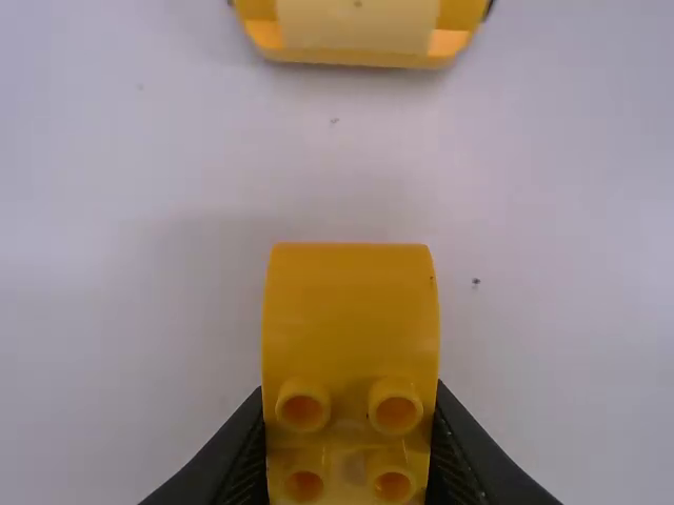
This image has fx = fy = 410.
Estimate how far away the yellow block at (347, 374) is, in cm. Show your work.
Real size: about 3.1 cm
Edges: (262, 374), (436, 374)
Apparent size = 436 - 262 = 174 px
Distance from the camera = focal length * real size / apparent size = 410 * 3.1 / 174 = 7.3 cm
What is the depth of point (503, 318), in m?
0.120
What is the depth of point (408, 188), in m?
0.116
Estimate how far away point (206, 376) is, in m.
0.125
